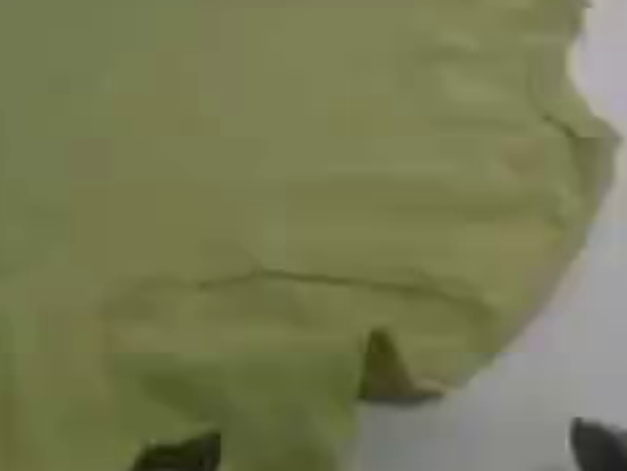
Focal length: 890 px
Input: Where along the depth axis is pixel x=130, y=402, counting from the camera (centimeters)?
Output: 27 centimetres
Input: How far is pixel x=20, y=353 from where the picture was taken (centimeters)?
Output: 28 centimetres
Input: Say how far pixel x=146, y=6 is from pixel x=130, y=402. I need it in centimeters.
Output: 30 centimetres
